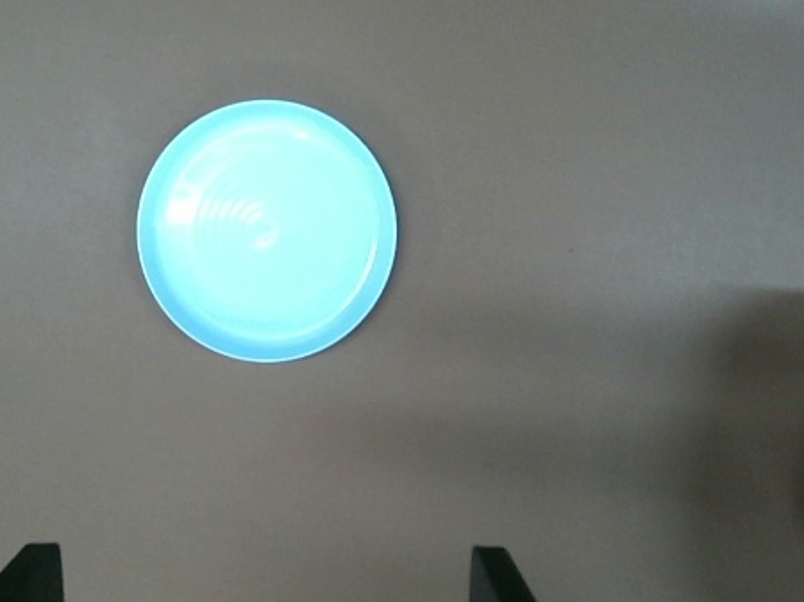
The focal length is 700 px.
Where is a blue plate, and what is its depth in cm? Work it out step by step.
Pixel: (265, 217)
Opposite edges: (267, 100), (267, 361)
Size in pixels = 361 - 100 = 261 px
Real size ~ 18.6 cm
Distance from the camera = focal length * real size / size in pixels = 700 * 18.6 / 261 = 49.9 cm
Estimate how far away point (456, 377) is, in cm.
51.7
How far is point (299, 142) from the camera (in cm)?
49.7
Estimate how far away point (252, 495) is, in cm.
53.2
